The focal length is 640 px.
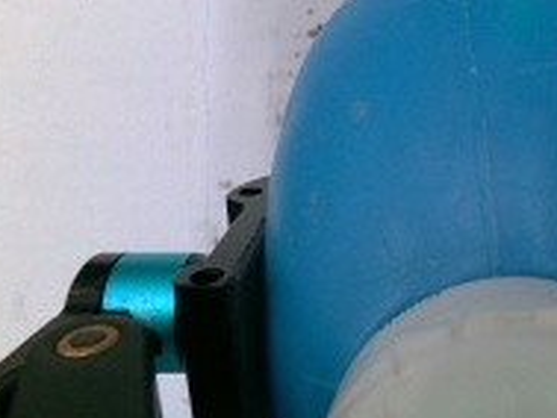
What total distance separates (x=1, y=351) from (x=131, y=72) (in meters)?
0.181

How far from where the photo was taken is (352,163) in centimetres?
8.7

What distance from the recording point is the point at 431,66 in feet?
0.286

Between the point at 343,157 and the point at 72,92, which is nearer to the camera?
the point at 343,157

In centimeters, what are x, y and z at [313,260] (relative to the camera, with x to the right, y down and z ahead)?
(0.5, 0.7, 8.6)

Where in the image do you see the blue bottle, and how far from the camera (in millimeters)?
(484,175), 79 millimeters

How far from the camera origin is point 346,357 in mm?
80

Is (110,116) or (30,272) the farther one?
(30,272)

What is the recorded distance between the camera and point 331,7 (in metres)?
0.324

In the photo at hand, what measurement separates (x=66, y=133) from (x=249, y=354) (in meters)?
0.314

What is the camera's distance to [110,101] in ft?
1.207

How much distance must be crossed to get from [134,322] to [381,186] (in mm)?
35

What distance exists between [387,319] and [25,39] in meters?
0.350

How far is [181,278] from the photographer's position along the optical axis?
3.44 inches

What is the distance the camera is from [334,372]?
0.266 ft

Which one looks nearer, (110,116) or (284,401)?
(284,401)

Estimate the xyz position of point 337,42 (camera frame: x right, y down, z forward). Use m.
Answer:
(0.010, -0.026, 0.101)

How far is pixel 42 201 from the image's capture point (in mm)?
389
